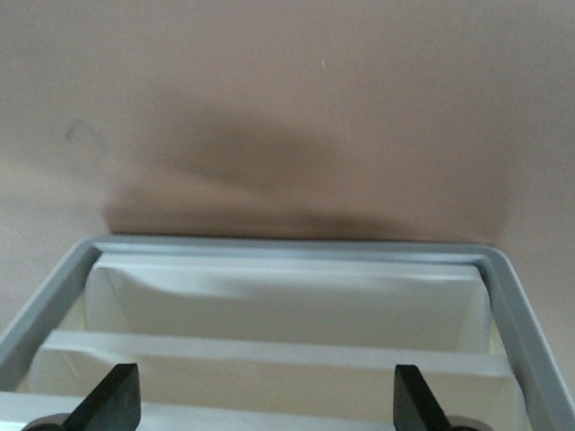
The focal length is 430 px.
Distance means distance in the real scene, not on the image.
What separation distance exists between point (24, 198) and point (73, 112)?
3.48 inches

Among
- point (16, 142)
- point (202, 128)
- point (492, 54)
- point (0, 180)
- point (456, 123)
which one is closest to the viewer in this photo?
point (492, 54)

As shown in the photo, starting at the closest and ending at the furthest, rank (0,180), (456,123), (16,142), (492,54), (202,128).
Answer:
(492,54)
(456,123)
(202,128)
(16,142)
(0,180)

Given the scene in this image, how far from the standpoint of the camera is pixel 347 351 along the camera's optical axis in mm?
222

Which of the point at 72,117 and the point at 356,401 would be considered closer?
the point at 356,401

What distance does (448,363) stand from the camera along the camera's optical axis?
0.21 meters

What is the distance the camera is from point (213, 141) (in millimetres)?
256

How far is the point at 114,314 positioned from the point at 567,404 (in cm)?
27.4

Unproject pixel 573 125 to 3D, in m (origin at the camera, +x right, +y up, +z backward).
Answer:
(0.148, 0.047, -0.221)

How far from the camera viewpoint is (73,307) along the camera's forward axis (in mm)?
269

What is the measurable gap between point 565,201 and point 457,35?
0.394ft

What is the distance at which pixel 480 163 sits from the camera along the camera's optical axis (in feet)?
0.79

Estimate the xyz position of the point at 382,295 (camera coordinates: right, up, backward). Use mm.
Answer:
(62, -52, -281)

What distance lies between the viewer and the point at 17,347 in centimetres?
22.7

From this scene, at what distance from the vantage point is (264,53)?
0.729 feet

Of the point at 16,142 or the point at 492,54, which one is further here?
the point at 16,142

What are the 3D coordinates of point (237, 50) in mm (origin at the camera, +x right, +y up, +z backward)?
(-26, 84, -223)

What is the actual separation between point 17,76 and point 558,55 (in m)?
0.29

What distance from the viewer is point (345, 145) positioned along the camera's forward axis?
247 mm

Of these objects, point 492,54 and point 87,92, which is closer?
point 492,54

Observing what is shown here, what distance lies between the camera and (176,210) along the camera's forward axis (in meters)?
0.29

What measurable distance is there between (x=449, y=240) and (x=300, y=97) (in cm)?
13.2
